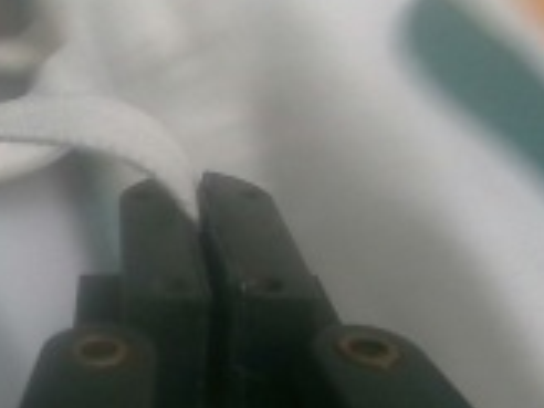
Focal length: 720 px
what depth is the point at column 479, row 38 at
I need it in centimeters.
19.7 centimeters
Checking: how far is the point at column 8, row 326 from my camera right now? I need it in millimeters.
158 millimeters
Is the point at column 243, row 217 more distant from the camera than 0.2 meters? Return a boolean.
False
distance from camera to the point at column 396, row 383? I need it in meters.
0.069 meters
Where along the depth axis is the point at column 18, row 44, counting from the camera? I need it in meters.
0.202 meters
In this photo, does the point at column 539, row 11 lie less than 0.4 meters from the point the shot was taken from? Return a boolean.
True
